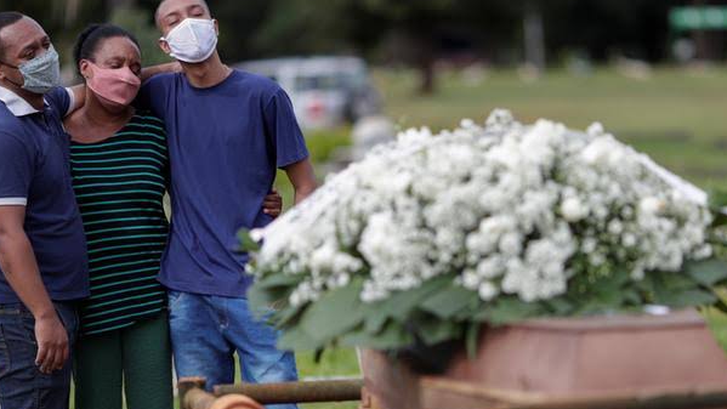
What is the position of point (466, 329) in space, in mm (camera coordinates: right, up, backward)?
(228, -276, -6296)

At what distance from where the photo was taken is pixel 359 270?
6.55 metres

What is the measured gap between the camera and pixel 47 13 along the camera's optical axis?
53503 mm

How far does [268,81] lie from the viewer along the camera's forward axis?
9.77 metres

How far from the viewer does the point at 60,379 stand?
9.14 meters

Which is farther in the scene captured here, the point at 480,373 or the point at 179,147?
the point at 179,147

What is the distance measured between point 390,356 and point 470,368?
60 centimetres

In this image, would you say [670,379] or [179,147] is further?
[179,147]

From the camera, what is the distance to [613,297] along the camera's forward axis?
20.4ft

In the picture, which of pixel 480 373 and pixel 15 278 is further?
pixel 15 278

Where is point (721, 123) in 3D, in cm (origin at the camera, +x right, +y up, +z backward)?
(830, 189, -6606)

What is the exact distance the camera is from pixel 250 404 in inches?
292

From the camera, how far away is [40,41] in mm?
9093

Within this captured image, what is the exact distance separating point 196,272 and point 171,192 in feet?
1.35

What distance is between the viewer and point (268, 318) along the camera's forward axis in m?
7.54

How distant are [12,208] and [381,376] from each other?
1.95m

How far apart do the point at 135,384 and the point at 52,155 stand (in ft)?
3.76

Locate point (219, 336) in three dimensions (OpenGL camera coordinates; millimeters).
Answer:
(-492, -451, -9702)

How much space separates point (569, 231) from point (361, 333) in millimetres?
518

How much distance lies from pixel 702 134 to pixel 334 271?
54718 mm

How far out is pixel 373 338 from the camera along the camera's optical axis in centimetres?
632
